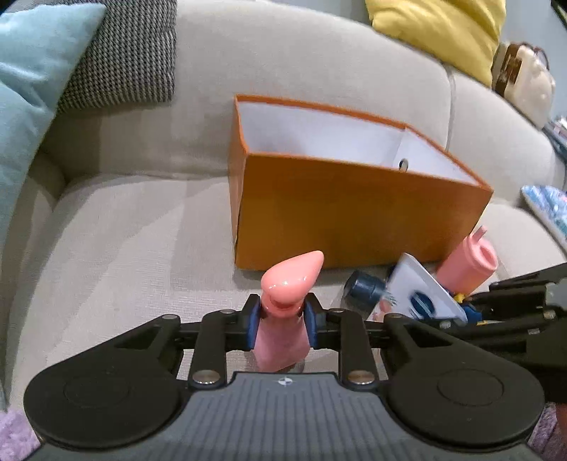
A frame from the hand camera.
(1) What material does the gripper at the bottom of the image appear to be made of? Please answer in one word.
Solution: Plastic
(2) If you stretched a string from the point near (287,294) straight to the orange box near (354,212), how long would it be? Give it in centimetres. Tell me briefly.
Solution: About 12.2 centimeters apart.
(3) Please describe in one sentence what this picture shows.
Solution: A black gripper is positioned around a pink object with a rounded top, in front of an open brown box and several small items on a light-coloured sofa with cushions.
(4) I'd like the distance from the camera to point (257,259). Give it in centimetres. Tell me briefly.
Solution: Its depth is about 23.4 centimeters.
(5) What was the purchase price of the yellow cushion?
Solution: The photo cannot tell.
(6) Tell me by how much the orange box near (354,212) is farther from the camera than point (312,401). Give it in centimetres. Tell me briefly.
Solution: By about 16.4 centimeters.
